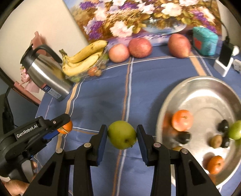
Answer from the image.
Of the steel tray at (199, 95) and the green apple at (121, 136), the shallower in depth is the green apple.
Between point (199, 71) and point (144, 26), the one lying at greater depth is point (144, 26).
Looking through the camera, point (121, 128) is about 11 centimeters away.
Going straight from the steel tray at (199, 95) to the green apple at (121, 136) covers 19 centimeters.
